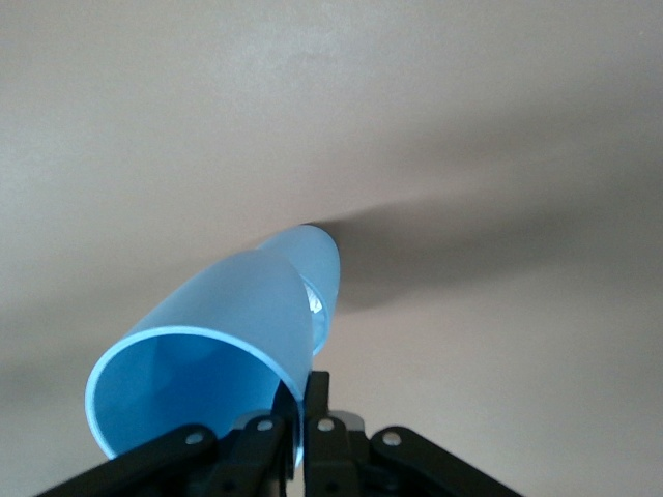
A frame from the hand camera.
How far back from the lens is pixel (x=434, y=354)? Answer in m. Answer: 0.363 metres.
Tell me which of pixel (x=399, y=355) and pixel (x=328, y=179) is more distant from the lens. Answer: Pixel (x=399, y=355).
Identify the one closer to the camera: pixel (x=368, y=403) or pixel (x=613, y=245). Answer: Pixel (x=613, y=245).
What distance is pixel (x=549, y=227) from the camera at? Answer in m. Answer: 0.301 metres.
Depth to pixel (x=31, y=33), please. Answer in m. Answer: 0.317 metres.
